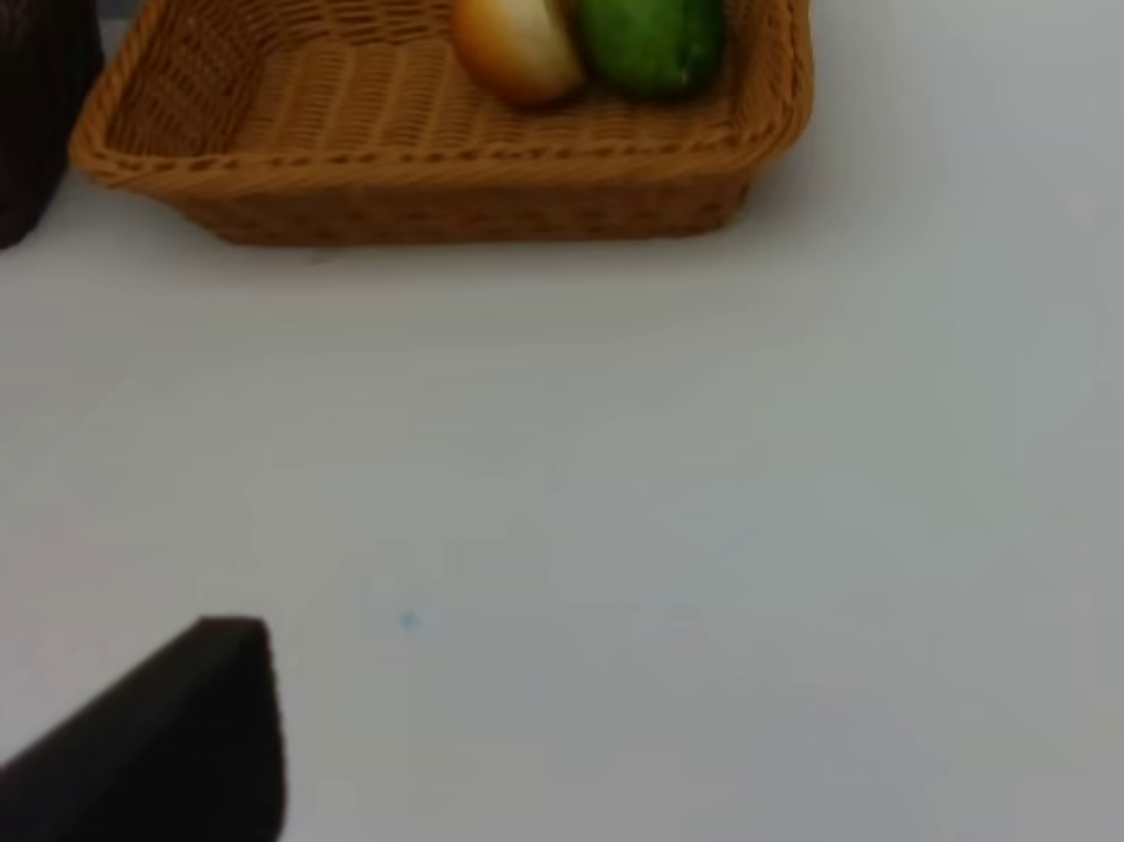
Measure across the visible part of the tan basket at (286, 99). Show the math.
Physical span: about 27.7 cm
Edges: (94, 93), (812, 60)
Span in pixels = sqrt((812 - 94)^2 + (93 - 60)^2) = 719 px
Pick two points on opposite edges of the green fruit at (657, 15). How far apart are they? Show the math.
Physical span: about 6.1 cm
Edges: (579, 15), (724, 15)
Span in pixels = 724 - 579 = 145 px
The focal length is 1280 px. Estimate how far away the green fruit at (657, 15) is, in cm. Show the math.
Depth = focal length * physical span / span in pixels = 1280 * 6.1 / 145 = 53.8 cm
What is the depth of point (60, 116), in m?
0.542
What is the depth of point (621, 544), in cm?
41.4
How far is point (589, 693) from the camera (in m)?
0.379
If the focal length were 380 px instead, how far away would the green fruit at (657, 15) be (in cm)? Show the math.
Depth = focal length * physical span / span in pixels = 380 * 6.1 / 145 = 16.0 cm
